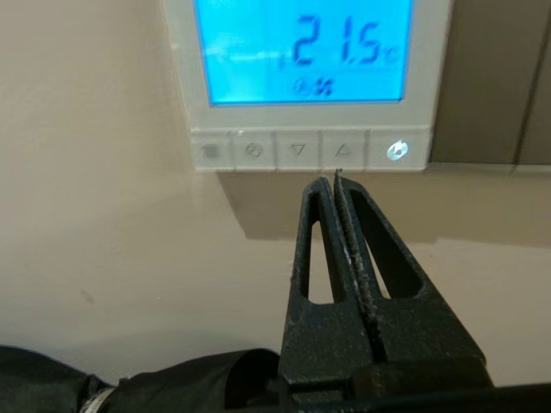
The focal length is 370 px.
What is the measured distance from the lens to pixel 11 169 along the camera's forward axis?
6.82 inches

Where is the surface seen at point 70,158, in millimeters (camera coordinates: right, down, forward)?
(-92, -22, 166)

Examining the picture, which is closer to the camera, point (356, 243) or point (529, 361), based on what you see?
point (356, 243)

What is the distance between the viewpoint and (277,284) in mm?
191

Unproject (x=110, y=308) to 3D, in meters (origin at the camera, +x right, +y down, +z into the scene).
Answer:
(-0.097, 0.060, 0.217)

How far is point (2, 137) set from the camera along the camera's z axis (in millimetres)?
165

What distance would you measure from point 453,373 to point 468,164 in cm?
8.8

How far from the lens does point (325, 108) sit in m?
0.124

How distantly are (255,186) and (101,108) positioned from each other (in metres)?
0.071

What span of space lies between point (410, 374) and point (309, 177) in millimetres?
103

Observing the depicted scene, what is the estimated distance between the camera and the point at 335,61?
11.5 centimetres

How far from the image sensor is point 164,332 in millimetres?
223

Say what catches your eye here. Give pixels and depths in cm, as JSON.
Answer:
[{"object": "buttons", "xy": [311, 151], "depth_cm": 13.2}]

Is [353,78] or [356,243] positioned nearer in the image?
[356,243]

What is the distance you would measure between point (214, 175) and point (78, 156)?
2.46 inches

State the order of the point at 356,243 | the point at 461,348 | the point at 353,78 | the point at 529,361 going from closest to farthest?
1. the point at 461,348
2. the point at 356,243
3. the point at 353,78
4. the point at 529,361

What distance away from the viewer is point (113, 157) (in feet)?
0.536

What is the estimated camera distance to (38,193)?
179 mm
